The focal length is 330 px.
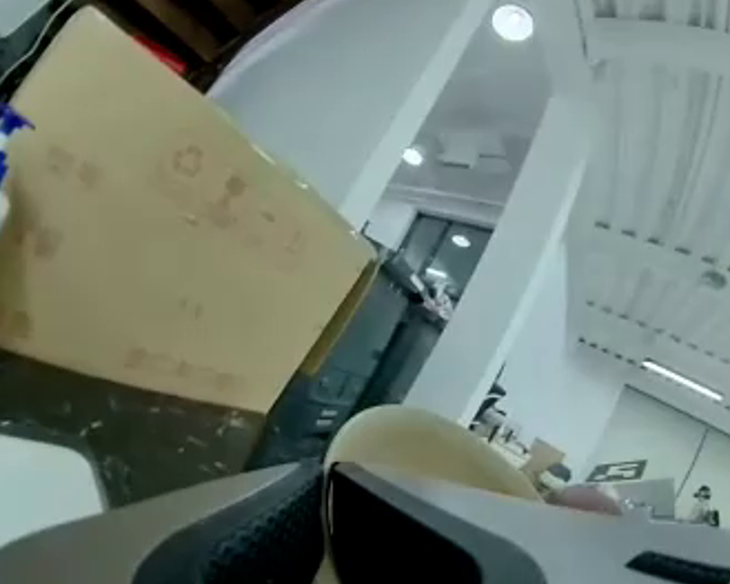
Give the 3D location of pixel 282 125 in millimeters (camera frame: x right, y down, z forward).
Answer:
(-278, -594, 1099)

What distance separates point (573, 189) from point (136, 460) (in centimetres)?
186.0

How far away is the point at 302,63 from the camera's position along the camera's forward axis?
127.2 cm

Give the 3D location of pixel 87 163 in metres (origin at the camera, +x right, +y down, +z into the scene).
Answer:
(-0.249, -0.123, 0.237)

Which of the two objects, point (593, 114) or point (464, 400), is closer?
point (464, 400)

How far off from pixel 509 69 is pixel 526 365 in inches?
195.58

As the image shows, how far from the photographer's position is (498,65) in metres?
2.353

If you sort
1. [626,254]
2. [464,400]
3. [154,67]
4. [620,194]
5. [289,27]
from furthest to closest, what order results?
[626,254]
[620,194]
[289,27]
[464,400]
[154,67]

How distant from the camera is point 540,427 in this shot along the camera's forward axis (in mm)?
5322

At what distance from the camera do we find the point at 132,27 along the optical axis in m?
1.352

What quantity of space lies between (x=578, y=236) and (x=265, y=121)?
9.763 ft

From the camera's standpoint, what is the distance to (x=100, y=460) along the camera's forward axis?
0.191m

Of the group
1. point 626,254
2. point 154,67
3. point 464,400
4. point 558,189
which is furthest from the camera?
point 626,254

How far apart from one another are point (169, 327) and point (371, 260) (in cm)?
35.8

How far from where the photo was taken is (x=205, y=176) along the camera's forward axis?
32.5 cm

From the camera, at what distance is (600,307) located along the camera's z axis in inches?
166.94

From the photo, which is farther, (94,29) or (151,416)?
(151,416)

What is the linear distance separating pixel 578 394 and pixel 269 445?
6.344 m

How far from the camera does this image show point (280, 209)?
41.0 cm

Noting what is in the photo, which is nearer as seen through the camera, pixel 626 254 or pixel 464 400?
pixel 464 400

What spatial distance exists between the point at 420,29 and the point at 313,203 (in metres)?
0.905

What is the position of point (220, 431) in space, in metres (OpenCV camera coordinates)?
(-0.169, 0.167, 0.356)

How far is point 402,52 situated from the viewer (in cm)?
92.1
